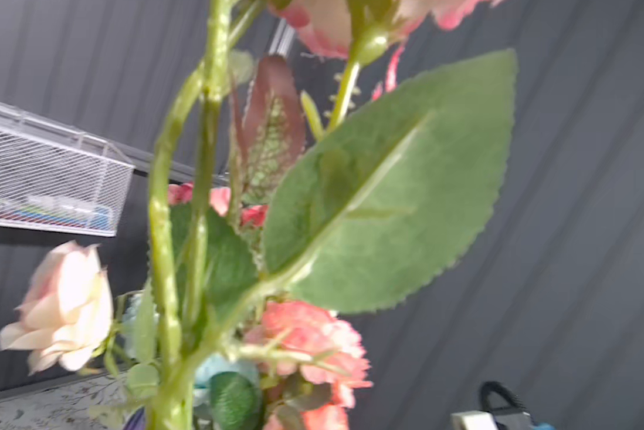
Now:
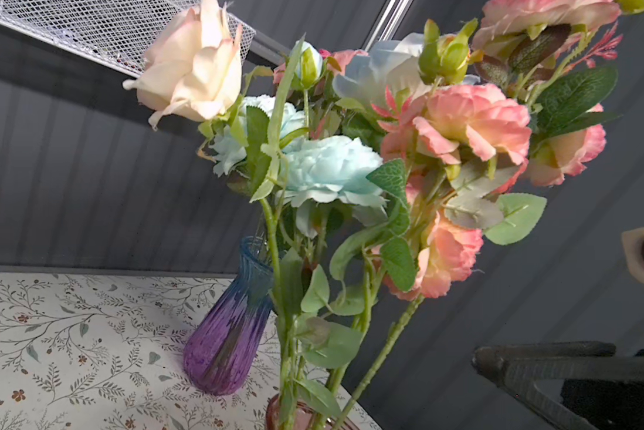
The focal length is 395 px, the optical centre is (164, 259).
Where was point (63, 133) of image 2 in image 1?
out of view
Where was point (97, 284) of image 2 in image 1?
[0, 414]
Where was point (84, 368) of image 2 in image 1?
out of view
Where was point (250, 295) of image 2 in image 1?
hidden
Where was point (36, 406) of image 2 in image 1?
out of view
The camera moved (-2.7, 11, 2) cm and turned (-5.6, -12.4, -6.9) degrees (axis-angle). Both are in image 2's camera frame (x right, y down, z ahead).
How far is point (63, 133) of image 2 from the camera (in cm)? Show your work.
Same point in image 1: out of view, so can't triangulate
Depth ≈ 62.3 cm
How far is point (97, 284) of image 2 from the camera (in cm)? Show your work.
Same point in image 1: (0, 414)
Lens distortion: small, but non-square pixels can throw off triangulation
Depth ≈ 72.9 cm
